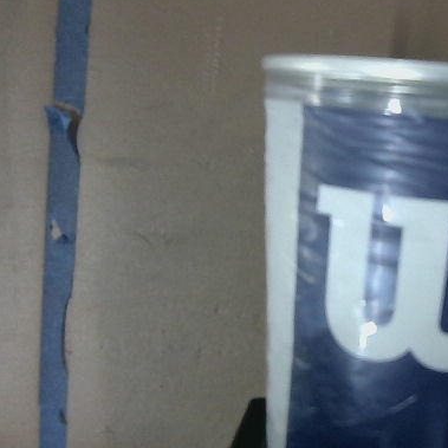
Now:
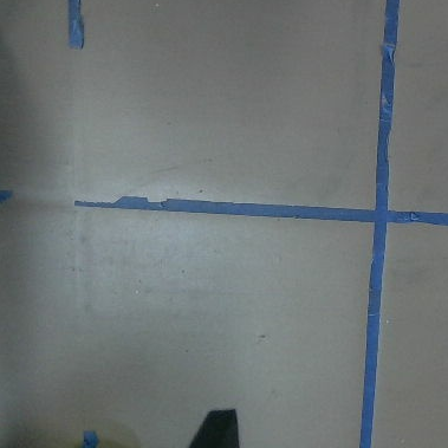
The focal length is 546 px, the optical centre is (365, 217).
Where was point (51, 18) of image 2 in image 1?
out of view
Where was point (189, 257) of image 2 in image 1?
out of view
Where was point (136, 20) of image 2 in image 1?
out of view
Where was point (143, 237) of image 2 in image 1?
out of view
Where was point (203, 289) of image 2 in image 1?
out of view
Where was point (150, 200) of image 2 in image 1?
out of view
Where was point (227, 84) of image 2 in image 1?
out of view
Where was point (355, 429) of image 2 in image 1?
out of view
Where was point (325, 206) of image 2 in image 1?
out of view
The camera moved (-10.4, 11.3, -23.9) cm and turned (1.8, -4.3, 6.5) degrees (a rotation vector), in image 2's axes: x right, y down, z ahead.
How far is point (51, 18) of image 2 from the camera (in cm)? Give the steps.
Match in image 1: out of view, so can't triangulate
Depth ~ 41.9 cm
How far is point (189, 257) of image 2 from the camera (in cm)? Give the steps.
Match in image 1: out of view, so can't triangulate
Depth ~ 45.4 cm
